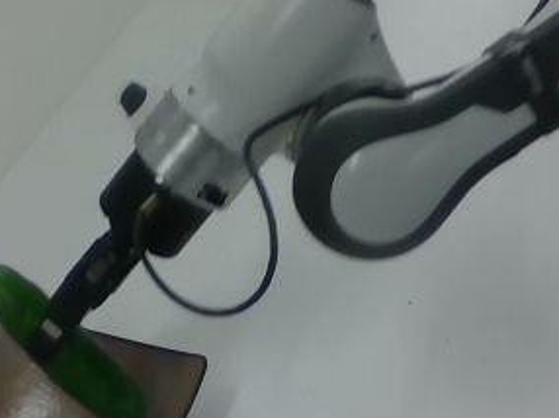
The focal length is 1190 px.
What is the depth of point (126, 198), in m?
0.855
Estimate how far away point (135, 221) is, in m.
0.853
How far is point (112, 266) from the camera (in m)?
0.862
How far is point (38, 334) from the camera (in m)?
0.900
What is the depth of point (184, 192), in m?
0.835
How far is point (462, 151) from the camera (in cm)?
73.6
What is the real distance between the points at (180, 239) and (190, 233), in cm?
0.9
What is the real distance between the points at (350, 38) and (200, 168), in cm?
13.4
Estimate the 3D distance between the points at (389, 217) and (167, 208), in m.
0.173
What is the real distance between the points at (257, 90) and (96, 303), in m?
0.204
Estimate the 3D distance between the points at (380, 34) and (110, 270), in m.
0.251
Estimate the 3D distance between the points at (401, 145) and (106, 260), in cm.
23.9
